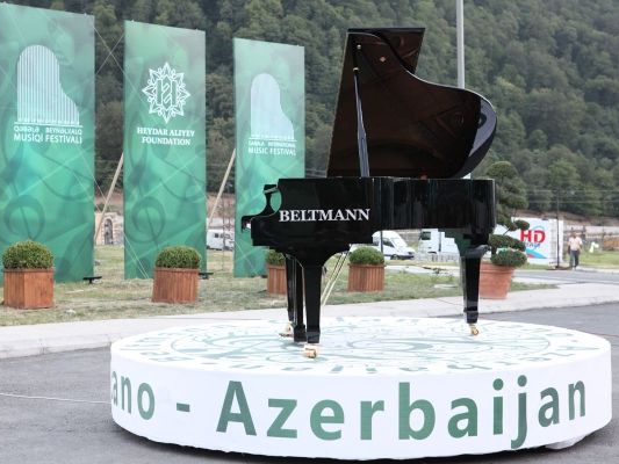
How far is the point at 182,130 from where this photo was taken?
82.5 ft

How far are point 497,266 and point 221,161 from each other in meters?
53.2

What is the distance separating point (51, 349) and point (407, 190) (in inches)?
250

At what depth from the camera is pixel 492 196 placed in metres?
9.20

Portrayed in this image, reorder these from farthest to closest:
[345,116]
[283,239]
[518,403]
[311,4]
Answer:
[311,4], [345,116], [283,239], [518,403]

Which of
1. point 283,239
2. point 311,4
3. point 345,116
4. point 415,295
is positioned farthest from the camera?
point 311,4

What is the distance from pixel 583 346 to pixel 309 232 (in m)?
2.39

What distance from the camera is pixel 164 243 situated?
24613mm

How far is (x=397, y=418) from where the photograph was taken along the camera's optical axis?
6.32m

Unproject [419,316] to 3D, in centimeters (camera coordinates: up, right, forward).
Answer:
(-149, 195, 1739)

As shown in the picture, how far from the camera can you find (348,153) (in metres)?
10.4

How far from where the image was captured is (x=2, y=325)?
49.2ft

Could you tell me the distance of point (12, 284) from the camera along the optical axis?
17756mm

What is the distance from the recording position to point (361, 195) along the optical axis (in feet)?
26.4

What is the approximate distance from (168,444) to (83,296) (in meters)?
14.0

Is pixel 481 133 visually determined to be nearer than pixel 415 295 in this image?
Yes

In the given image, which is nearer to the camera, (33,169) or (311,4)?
(33,169)

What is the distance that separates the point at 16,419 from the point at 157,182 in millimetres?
16935

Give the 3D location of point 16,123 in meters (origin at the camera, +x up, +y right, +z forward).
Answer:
(2.49, -6.71, 22.51)

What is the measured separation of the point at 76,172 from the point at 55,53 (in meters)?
2.86

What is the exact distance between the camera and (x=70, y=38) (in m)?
23.8

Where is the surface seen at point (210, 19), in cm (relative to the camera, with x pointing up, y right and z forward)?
(1645, -762, 7594)

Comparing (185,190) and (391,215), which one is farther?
(185,190)
